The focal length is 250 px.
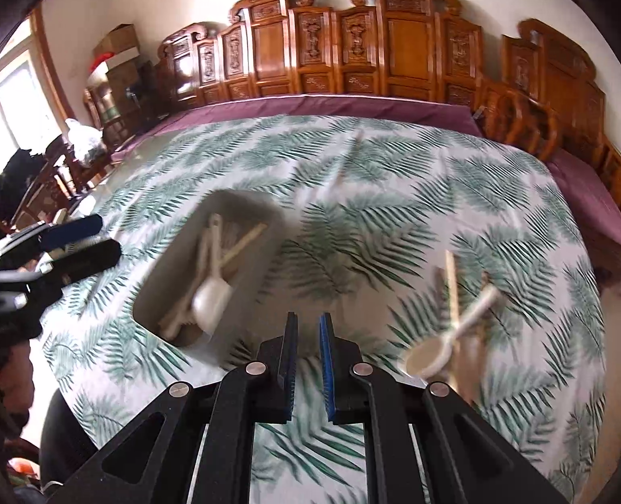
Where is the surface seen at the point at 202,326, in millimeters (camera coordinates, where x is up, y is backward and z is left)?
(-77, -232, 112)

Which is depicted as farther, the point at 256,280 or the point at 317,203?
the point at 317,203

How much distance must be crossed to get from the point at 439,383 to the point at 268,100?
133.7 centimetres

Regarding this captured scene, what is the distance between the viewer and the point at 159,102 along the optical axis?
141.0cm

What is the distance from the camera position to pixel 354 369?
0.078 metres

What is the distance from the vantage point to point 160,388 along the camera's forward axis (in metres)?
0.210

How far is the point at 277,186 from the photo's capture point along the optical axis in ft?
1.298

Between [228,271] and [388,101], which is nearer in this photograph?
[228,271]

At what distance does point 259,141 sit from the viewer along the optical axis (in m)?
0.521

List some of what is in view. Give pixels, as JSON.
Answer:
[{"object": "window", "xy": [11, 97]}]

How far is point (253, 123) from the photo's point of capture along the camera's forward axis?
1.980ft

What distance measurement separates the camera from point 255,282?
26.0 centimetres

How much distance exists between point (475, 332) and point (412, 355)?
0.085 metres

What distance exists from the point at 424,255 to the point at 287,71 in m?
1.255

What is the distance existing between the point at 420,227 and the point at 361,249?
88mm

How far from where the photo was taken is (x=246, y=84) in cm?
116.2

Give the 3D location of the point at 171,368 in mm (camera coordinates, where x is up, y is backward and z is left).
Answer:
(-131, -225, 158)

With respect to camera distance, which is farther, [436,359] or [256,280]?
[256,280]
